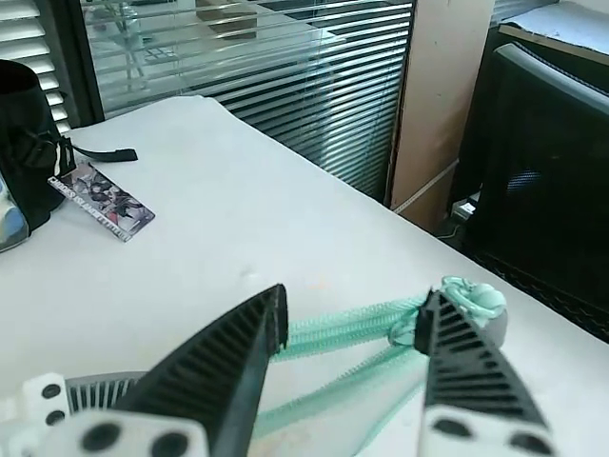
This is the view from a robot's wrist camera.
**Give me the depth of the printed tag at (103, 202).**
The camera is 45.6cm from the printed tag at (103, 202).

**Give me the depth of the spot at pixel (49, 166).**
The camera is 42.3cm from the spot at pixel (49, 166).

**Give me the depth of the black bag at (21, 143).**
The camera is 39.7cm from the black bag at (21, 143).

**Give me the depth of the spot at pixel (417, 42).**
The camera is 92.3cm from the spot at pixel (417, 42).

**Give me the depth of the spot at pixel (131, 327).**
The camera is 37.1cm from the spot at pixel (131, 327).

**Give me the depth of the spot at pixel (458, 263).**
The camera is 47.1cm from the spot at pixel (458, 263).

